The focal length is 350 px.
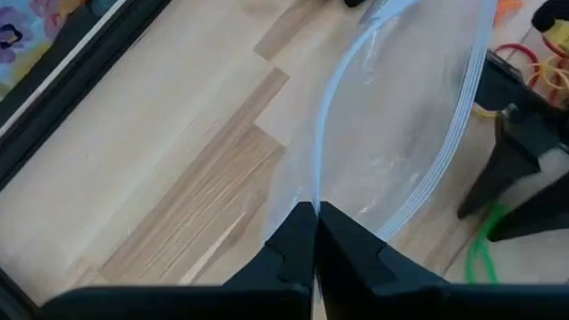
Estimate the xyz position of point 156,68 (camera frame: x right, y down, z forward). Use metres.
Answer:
(-0.116, -0.083, 0.313)

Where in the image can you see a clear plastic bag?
[409, 125]

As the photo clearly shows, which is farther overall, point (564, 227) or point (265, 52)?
point (265, 52)

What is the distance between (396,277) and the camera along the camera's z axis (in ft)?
0.199

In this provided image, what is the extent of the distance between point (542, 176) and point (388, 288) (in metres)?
0.279

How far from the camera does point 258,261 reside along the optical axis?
66 mm

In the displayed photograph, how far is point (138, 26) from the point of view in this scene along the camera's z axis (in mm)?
314

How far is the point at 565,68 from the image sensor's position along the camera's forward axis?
0.279 metres

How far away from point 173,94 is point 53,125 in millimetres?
110

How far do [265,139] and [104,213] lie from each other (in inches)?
5.90

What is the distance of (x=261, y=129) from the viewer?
0.293m

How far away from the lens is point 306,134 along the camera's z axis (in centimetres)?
28.9

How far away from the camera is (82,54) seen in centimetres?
30.3

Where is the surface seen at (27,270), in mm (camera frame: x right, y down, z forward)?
(-215, 92, 286)

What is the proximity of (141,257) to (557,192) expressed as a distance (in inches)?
11.91

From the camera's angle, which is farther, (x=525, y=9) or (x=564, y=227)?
(x=525, y=9)

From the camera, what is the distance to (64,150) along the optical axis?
304 mm

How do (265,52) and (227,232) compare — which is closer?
(227,232)
